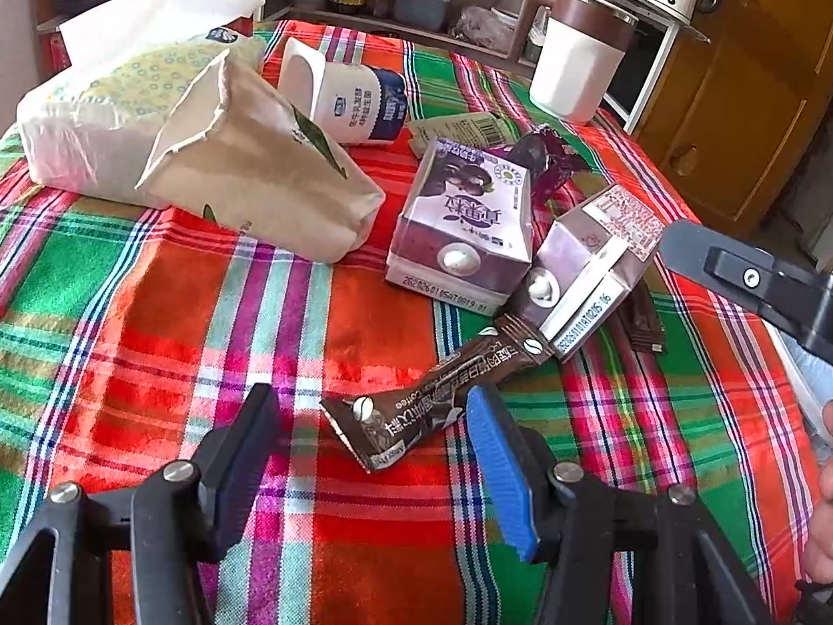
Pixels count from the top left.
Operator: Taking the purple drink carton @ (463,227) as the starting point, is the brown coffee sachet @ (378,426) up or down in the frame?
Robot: down
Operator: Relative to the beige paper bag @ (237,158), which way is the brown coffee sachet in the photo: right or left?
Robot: right
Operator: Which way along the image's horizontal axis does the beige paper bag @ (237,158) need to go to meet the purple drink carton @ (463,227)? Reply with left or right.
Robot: right
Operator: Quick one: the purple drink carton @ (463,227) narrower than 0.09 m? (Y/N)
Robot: Y
